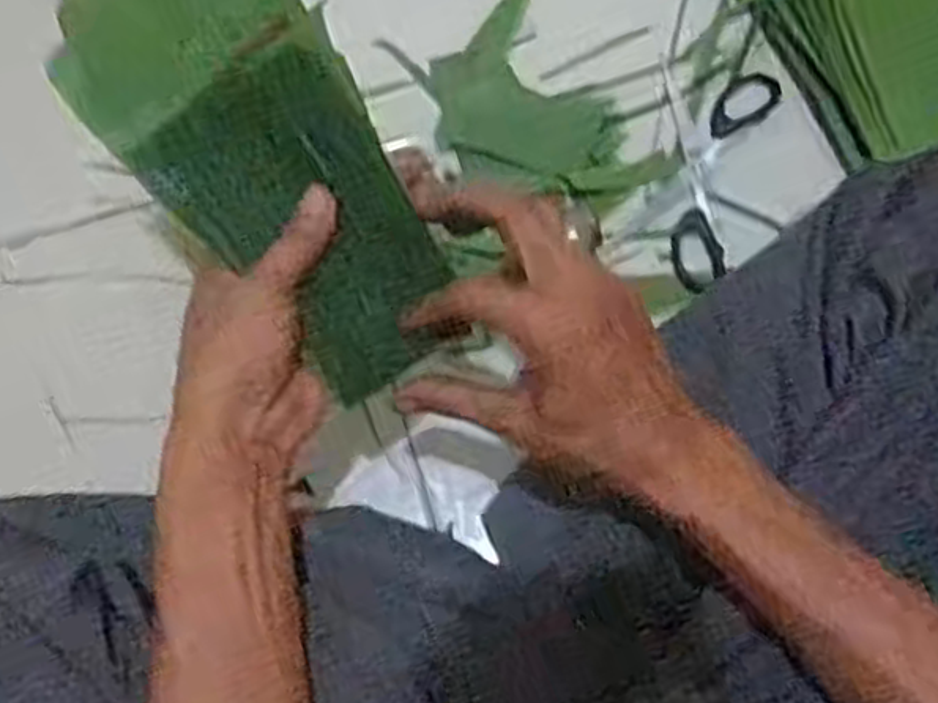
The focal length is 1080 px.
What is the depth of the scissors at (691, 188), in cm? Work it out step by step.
Edges: (775, 75), (623, 255)
Actual size across the view ≈ 14.5 cm
Apparent size = √((775 - 623)² + (255 - 75)²) = 236 px
Distance from the camera = focal length × actual size / apparent size = 1080 × 14.5 / 236 = 66.4 cm
